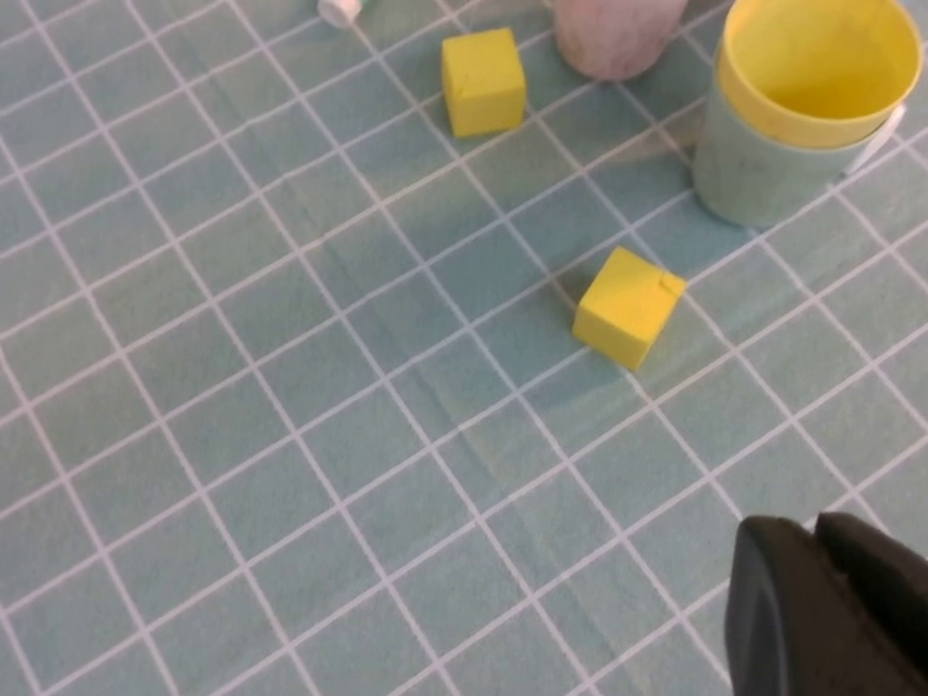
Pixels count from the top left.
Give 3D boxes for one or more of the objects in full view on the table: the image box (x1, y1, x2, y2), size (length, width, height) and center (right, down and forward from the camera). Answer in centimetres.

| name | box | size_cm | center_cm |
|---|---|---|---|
| yellow cube | [573, 248, 686, 370] | [3.8, 3.5, 3.5] | [7.3, -1.5, 39.9] |
| light green cup | [693, 81, 905, 228] | [7.9, 3.3, 7.7] | [14.1, -7.8, 40.0] |
| yellow cube | [442, 29, 526, 138] | [3.8, 3.6, 3.7] | [0.8, -12.9, 44.4] |

